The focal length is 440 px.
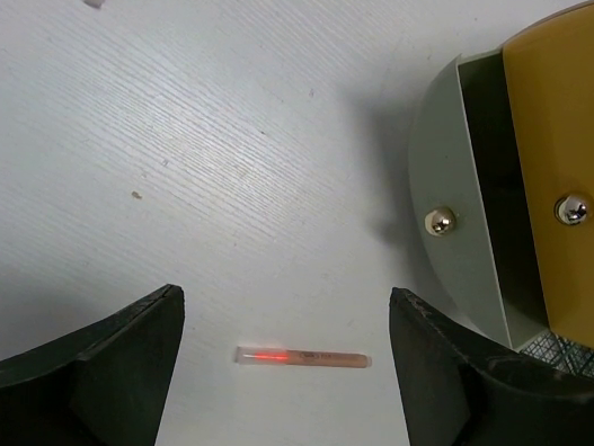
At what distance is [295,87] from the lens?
0.346 meters

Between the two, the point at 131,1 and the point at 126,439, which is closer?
the point at 126,439

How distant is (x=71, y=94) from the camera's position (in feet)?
0.930

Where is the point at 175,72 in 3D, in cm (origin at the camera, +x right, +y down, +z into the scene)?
(-8.3, -10.3, 30.9)

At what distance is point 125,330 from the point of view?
0.101 meters

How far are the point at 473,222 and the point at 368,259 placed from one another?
0.097 m

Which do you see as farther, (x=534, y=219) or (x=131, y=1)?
(x=534, y=219)

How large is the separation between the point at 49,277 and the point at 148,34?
173 millimetres

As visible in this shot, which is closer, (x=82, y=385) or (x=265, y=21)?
(x=82, y=385)

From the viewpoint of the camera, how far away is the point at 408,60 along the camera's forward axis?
387 millimetres

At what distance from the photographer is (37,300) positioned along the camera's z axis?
281 millimetres

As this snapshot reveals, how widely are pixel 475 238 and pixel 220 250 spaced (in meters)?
0.187

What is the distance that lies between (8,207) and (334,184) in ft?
0.749

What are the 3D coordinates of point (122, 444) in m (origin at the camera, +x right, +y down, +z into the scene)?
(-0.040, 0.051, 0.099)

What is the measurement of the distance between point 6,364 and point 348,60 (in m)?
0.338

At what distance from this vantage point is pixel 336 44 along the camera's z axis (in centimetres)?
35.8

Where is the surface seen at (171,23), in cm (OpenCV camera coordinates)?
(-8.5, -13.5, 30.6)

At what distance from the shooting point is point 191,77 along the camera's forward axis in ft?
1.028

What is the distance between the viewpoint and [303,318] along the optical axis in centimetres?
35.8

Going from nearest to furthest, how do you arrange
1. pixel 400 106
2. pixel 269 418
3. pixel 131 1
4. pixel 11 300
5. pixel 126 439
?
pixel 126 439 < pixel 11 300 < pixel 131 1 < pixel 269 418 < pixel 400 106

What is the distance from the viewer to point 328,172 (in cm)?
36.1

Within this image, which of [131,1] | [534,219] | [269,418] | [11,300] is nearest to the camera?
[11,300]

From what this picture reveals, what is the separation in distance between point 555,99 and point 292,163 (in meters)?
0.182
